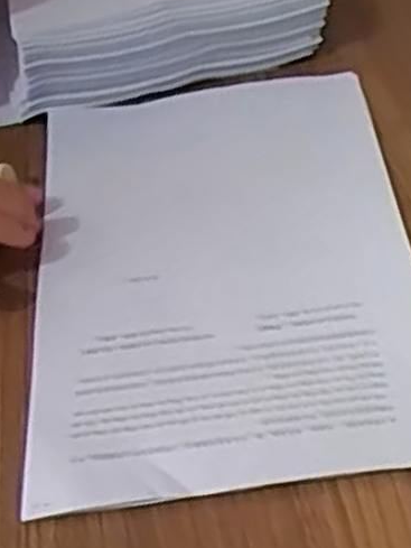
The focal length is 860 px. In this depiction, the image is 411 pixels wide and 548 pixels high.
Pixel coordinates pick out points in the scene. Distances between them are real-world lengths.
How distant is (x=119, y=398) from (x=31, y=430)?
0.151 feet

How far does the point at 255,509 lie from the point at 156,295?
5.50 inches

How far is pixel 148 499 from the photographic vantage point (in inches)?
15.50

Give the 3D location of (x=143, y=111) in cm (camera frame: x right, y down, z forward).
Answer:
(-4.3, -11.2, 59.7)

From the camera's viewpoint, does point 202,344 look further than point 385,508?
Yes

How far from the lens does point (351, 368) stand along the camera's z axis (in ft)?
1.41

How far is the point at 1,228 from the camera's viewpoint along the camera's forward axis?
1.583ft

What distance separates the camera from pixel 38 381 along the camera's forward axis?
0.45 metres

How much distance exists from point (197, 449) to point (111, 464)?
42 mm

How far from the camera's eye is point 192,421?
0.42 metres

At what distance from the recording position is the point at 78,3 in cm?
59.5

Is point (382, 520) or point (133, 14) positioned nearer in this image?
point (382, 520)

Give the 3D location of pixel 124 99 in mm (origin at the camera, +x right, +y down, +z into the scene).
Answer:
(-56, -121, 599)

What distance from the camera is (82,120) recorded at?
1.966ft

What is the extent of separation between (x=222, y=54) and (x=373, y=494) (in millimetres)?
333

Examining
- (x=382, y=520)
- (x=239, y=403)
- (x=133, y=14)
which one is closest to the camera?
(x=382, y=520)

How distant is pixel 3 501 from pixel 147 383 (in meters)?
0.09

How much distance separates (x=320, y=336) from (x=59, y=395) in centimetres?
13.8

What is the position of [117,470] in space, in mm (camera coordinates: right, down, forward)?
(-42, 93, 406)

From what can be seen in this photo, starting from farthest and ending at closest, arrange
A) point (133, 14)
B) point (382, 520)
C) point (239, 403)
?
point (133, 14) → point (239, 403) → point (382, 520)

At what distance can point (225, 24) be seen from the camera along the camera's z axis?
1.928 ft

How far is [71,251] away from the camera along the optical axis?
50.4 centimetres
